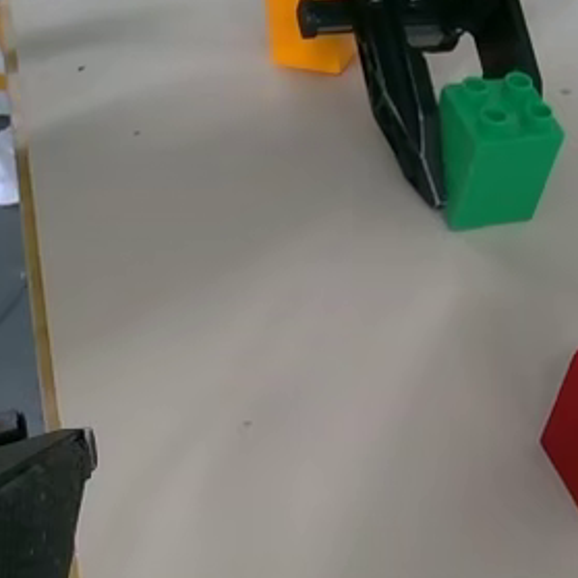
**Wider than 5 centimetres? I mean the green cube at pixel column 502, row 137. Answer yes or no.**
no

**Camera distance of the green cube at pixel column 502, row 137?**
Depth: 25.0 centimetres.

